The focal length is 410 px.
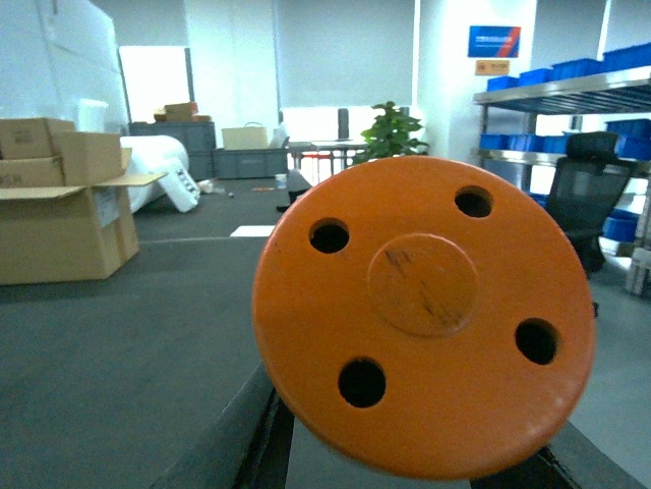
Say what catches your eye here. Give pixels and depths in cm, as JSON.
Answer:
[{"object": "orange cap", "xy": [423, 316], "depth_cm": 7.2}]

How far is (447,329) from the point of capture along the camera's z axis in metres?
0.07

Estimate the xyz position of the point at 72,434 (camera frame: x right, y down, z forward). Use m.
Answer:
(-0.345, 0.239, 0.541)

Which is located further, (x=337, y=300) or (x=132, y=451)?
(x=132, y=451)

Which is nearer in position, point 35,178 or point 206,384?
point 206,384

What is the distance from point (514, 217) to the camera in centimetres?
7.2

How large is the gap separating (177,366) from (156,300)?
314mm

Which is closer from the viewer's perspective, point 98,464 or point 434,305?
point 434,305

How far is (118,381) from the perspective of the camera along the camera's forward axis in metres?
0.65

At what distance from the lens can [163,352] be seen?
73.4cm

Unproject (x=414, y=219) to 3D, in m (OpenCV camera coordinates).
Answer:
(0.015, -0.006, 0.074)

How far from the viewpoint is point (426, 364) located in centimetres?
7.1

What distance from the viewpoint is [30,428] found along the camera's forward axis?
21.77 inches

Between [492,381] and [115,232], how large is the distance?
1.27 meters

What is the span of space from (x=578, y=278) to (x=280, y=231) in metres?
0.05

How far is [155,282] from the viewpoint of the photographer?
3.503ft

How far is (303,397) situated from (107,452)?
0.56m

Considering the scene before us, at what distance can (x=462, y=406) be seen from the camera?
6.8 cm
